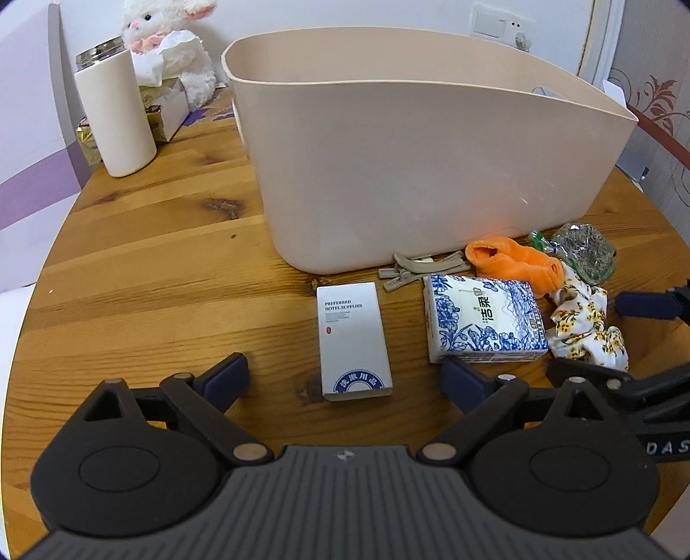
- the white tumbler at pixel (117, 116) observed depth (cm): 23.0
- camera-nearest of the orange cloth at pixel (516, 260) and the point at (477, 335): point at (477, 335)
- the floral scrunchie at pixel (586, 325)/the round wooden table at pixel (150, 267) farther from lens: round wooden table
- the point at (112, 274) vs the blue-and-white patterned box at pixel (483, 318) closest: blue-and-white patterned box at pixel (483, 318)
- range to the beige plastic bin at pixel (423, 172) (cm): 13.5
